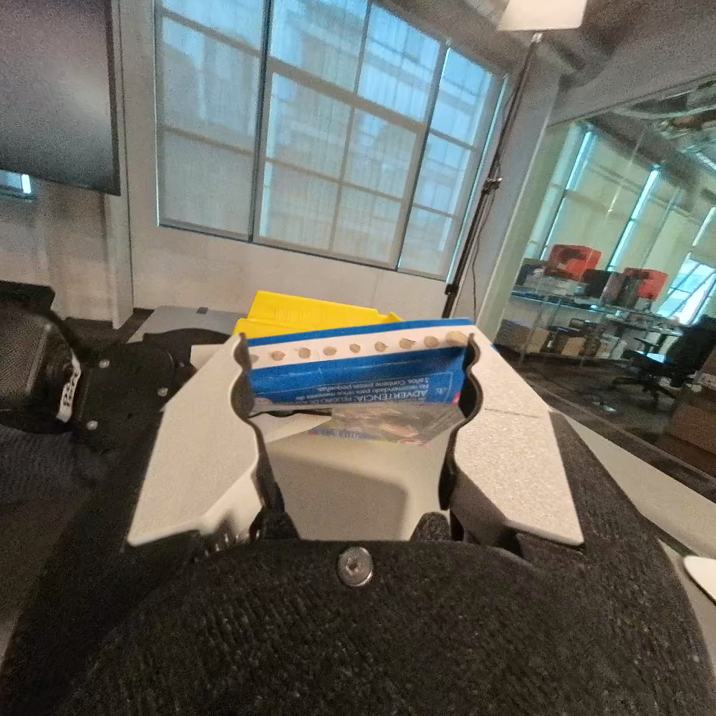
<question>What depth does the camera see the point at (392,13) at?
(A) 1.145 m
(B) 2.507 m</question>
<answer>(B) 2.507 m</answer>
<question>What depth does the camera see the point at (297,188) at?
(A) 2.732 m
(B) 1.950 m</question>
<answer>(A) 2.732 m</answer>
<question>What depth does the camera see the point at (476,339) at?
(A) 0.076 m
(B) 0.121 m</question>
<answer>(B) 0.121 m</answer>
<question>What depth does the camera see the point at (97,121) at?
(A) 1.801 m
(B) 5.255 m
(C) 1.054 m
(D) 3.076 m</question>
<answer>(C) 1.054 m</answer>
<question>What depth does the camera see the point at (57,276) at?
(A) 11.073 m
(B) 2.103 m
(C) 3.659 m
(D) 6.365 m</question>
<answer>(B) 2.103 m</answer>
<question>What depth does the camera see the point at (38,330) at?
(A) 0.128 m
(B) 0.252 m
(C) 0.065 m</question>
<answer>(A) 0.128 m</answer>
